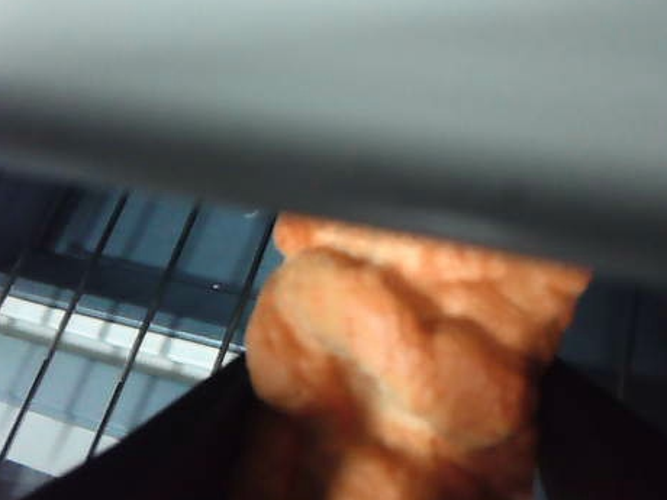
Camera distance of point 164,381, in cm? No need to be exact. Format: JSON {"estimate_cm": 21}
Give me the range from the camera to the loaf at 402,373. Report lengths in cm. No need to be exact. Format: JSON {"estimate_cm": 9}
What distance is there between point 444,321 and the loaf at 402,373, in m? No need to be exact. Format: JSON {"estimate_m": 0.01}
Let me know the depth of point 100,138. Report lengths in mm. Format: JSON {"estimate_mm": 94}
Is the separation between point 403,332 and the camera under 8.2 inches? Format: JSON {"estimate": true}
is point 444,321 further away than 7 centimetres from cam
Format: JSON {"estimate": true}
